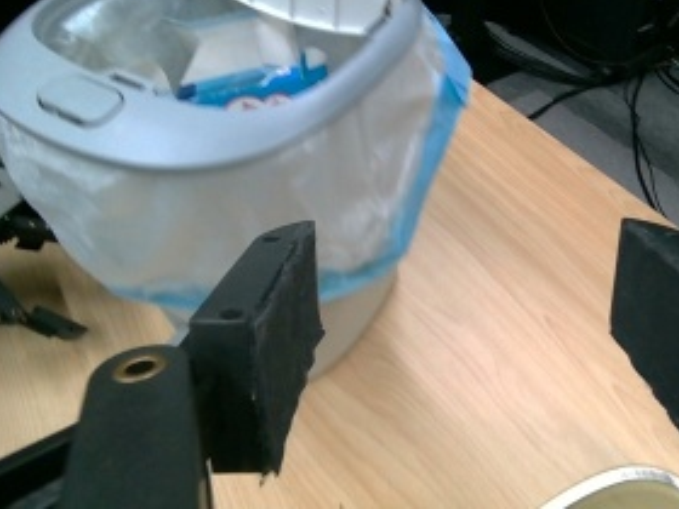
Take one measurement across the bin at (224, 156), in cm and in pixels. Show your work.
Real size ≈ 22.3 cm
Opposite edges: (18, 17), (429, 177)
Size in the image = √((429 − 18)² + (177 − 17)²) = 441 px
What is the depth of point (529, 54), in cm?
184.0
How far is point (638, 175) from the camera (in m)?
1.532
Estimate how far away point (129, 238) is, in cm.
24.1
